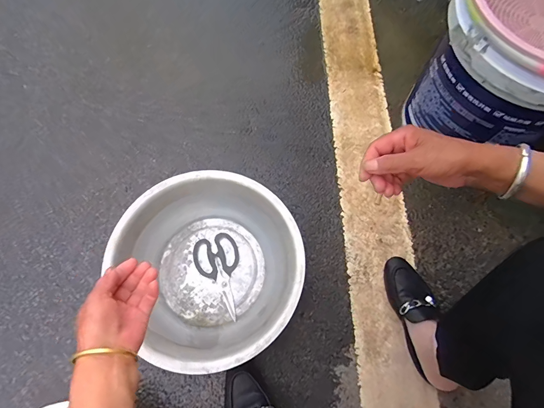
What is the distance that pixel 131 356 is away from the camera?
1.078 ft

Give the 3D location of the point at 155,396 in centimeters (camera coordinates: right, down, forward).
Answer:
(-22.1, 36.6, 62.0)

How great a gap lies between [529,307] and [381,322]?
347 mm

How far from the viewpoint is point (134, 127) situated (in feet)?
2.710

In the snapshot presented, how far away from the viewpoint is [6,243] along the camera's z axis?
712mm

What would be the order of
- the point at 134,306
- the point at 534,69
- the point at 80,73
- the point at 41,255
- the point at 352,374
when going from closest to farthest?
the point at 134,306, the point at 534,69, the point at 352,374, the point at 41,255, the point at 80,73

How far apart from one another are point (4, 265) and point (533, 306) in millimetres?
922

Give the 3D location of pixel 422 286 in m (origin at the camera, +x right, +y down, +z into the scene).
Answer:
(0.304, 0.167, 0.660)

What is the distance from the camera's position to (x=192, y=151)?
80.1 cm

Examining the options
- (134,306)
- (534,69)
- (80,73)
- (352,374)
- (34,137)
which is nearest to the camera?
(134,306)

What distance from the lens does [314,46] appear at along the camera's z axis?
3.010 feet

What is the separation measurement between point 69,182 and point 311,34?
75.0cm

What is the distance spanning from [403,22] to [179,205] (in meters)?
0.840

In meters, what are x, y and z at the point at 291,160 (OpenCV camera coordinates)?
(0.047, -0.108, 0.799)

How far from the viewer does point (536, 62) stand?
0.465 meters

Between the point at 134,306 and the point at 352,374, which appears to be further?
the point at 352,374

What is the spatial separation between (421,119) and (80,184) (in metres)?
0.803

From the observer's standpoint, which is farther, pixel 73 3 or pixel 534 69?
pixel 73 3

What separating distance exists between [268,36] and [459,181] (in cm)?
78.0

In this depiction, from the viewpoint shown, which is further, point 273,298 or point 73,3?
point 73,3

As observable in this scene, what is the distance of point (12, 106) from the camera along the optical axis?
0.858 m

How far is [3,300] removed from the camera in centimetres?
67.9

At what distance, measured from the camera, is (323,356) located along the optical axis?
2.137 ft
